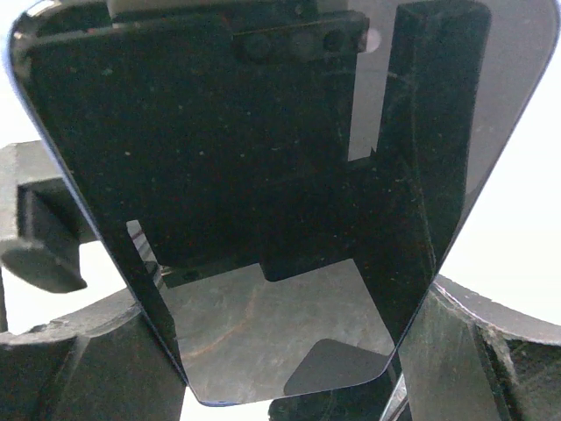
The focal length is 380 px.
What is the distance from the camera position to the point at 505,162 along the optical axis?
31.1cm

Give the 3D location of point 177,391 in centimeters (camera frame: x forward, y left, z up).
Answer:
(11.6, 3.1, -5.5)

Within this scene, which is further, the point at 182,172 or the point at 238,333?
the point at 238,333

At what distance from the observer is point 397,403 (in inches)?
9.90

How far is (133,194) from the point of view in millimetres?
64

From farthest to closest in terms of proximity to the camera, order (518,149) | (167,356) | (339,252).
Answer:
(518,149), (167,356), (339,252)

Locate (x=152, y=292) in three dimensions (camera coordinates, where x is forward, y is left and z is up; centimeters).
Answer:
(8.3, 2.7, -1.8)

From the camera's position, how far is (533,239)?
0.291 m

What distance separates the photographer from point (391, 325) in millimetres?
107

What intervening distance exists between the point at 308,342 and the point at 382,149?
63 mm

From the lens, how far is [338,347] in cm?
11.1

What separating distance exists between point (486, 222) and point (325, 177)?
0.275m

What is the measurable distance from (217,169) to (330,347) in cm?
7.0

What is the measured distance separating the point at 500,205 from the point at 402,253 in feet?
0.861

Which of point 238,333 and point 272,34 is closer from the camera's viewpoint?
point 272,34

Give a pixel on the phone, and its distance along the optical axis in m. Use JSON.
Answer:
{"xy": [280, 175], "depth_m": 0.068}

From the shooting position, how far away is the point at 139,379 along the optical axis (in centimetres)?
9.0

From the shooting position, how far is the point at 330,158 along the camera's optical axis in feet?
0.219
